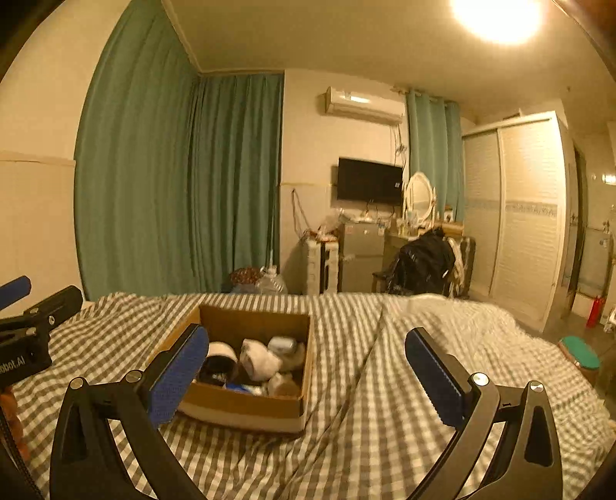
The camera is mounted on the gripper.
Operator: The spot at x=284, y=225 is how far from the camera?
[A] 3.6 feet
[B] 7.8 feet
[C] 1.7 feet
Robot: [B]
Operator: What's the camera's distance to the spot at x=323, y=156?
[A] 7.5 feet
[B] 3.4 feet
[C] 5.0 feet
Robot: [A]
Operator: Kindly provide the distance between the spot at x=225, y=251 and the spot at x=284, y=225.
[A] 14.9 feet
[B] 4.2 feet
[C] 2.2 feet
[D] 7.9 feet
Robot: [C]
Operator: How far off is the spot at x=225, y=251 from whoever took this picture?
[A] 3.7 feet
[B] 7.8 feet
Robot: [B]
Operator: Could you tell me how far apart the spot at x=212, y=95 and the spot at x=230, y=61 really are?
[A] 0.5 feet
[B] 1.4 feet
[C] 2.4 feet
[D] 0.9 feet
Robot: [B]
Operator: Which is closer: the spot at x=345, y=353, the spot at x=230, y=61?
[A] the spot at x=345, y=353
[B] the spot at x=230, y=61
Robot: [A]
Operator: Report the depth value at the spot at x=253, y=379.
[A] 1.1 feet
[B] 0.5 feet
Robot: [A]
